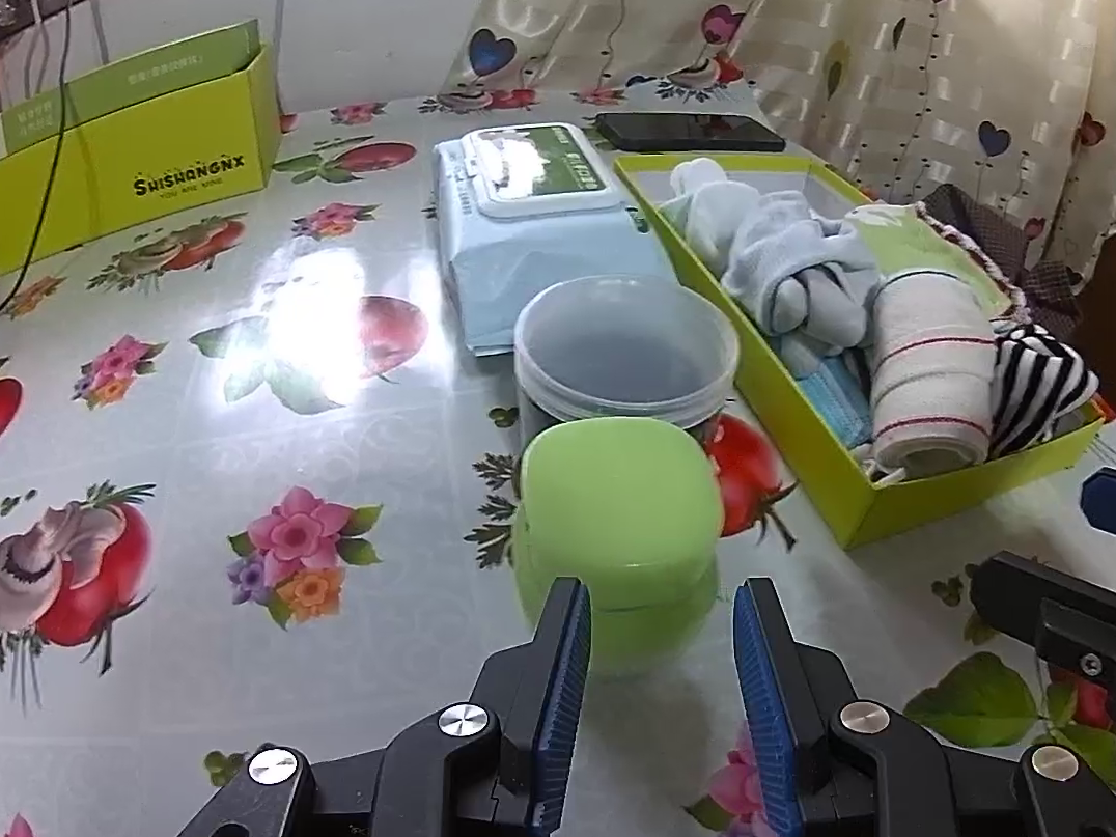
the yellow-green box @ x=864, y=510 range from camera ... 8.1 in
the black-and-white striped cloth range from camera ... 8.4 in
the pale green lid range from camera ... 5.8 in
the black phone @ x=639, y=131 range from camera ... 19.5 in
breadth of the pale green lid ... 1.8 in
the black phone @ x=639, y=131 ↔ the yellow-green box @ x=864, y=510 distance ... 16.3 in
